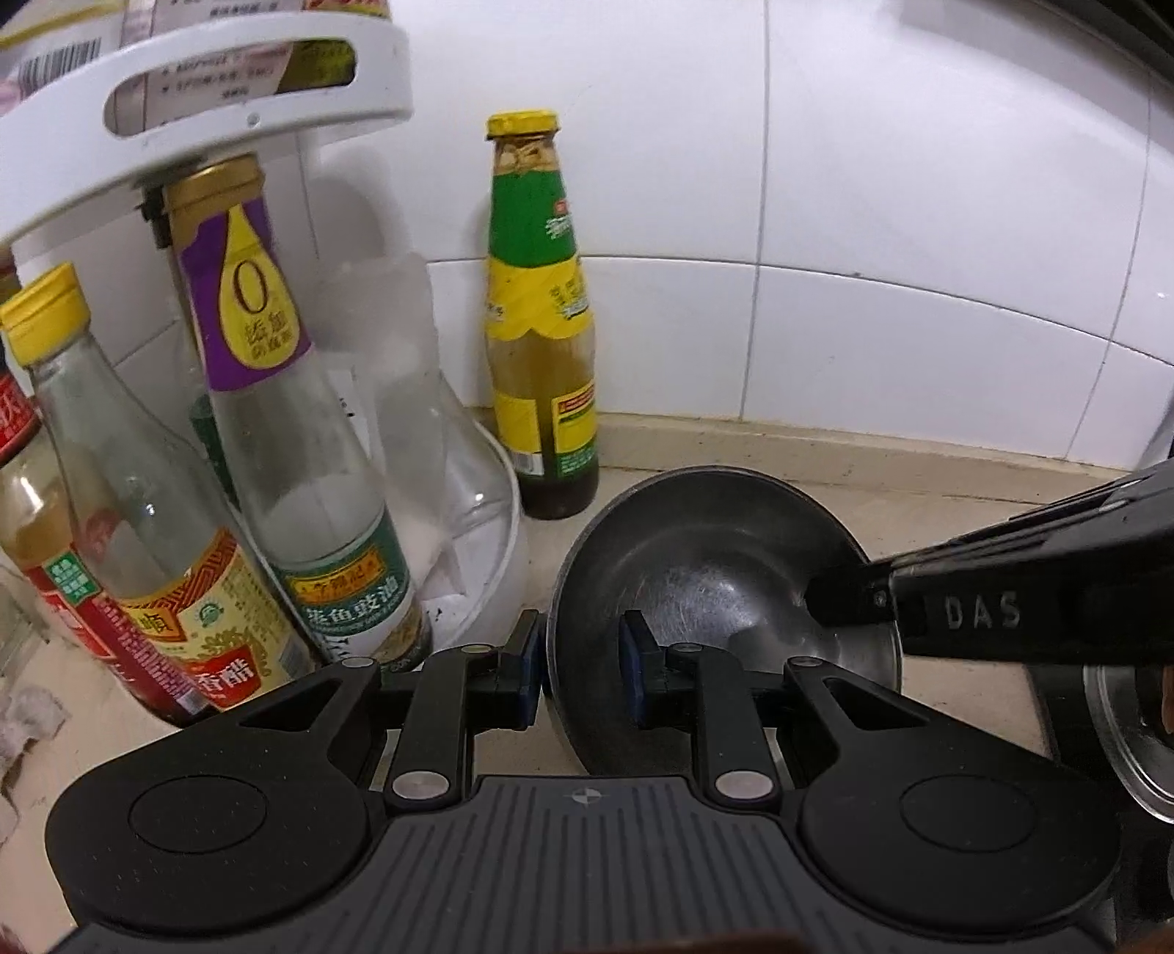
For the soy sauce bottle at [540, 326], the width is 2.4 inches.
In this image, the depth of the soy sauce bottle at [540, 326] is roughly 11.6 inches.
